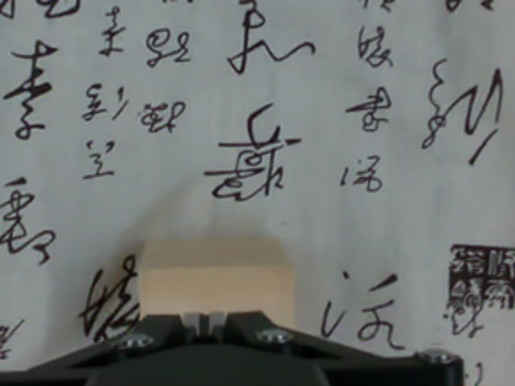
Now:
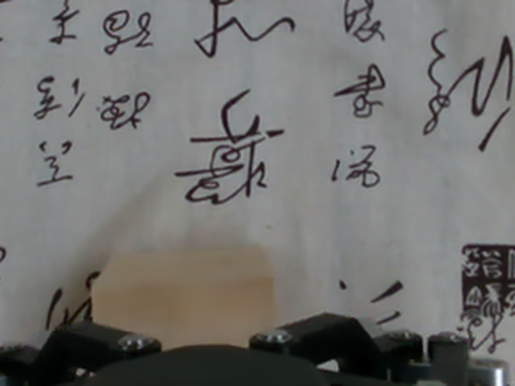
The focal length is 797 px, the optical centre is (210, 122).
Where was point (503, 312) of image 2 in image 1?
[483, 303]
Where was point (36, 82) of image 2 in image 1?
[85, 88]
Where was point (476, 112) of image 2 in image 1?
[468, 131]
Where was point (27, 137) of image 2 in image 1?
[76, 136]
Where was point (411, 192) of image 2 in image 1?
[408, 198]
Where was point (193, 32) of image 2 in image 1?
[226, 51]
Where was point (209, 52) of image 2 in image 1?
[239, 69]
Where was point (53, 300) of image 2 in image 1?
[95, 278]
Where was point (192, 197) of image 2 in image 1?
[217, 194]
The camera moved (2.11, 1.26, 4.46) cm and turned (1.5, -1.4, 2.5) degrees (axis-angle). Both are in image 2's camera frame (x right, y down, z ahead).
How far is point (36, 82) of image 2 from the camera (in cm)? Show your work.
Match in image 1: (85, 88)
Lens distortion: small
Corrected for the turn = (85, 88) rotated by (-1.5, 1.4, -2.5) degrees = (104, 114)
Shift in x = 104 - 36 = 68 px
Pixels from centre = 104 - 210 = -106 px
Depth = (focal length * move right - pixels from centre * move ahead) / shift = (797 * 2.11 - (-106) * 4.46) / 68 = (1681.67 - (-472.76)) / 68 = 2154.43 / 68 = 31.7 cm
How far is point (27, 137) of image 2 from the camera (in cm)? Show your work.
Match in image 1: (76, 136)
Lens distortion: small
Corrected for the turn = (76, 136) rotated by (-1.5, 1.4, -2.5) degrees = (97, 162)
Shift in x = 97 - 27 = 70 px
Pixels from centre = 97 - 210 = -113 px
Depth = (focal length * move right - pixels from centre * move ahead) / shift = (797 * 2.11 - (-113) * 4.46) / 70 = (1681.67 - (-503.98)) / 70 = 2185.65 / 70 = 31.2 cm
